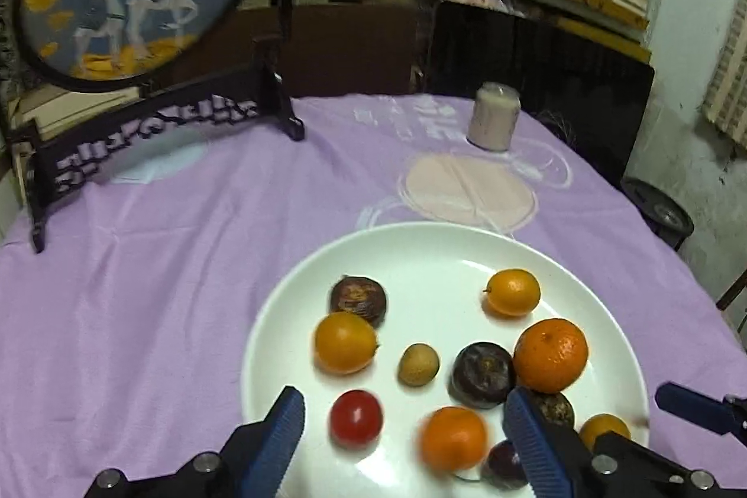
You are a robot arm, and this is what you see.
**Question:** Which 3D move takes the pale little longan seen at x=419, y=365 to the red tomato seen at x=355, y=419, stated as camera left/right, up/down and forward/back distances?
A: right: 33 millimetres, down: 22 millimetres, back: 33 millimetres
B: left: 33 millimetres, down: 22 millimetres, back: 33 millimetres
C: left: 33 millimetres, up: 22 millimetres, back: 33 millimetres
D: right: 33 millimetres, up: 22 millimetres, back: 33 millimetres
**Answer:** B

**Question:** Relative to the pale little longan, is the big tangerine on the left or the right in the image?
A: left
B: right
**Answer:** B

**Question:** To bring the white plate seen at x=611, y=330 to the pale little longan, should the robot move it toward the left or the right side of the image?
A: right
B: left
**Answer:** B

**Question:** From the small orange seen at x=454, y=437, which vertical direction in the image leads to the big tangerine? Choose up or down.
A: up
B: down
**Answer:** A

